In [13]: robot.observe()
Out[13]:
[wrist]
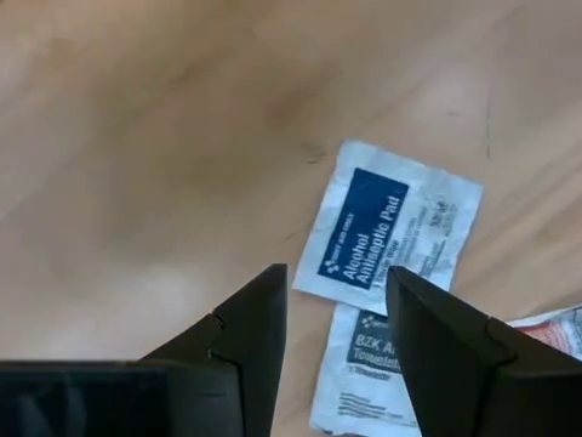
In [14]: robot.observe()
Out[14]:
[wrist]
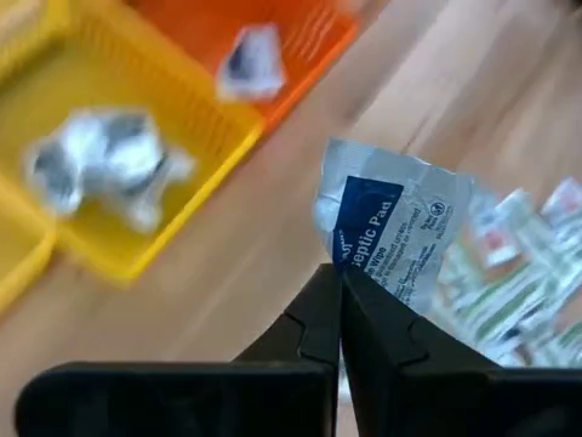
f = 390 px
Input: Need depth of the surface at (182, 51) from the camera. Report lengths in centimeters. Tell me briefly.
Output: It's roughly 28.9cm from the lens.
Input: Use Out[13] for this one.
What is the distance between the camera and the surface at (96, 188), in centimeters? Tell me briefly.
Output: Looks like 12.6cm.
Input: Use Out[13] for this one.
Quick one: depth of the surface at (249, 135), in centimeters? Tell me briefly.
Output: Somewhere near 12.4cm.
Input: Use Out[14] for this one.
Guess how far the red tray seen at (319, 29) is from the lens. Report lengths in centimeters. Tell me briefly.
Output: That's 28.5cm.
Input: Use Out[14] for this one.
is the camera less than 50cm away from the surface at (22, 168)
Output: yes
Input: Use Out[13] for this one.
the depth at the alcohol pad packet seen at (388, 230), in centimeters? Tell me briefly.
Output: I'd estimate 13.0cm.
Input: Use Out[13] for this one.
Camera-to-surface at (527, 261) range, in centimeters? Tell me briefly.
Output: Its depth is about 13.4cm.
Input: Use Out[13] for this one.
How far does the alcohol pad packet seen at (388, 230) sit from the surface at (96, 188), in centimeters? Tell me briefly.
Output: It's about 9.5cm.
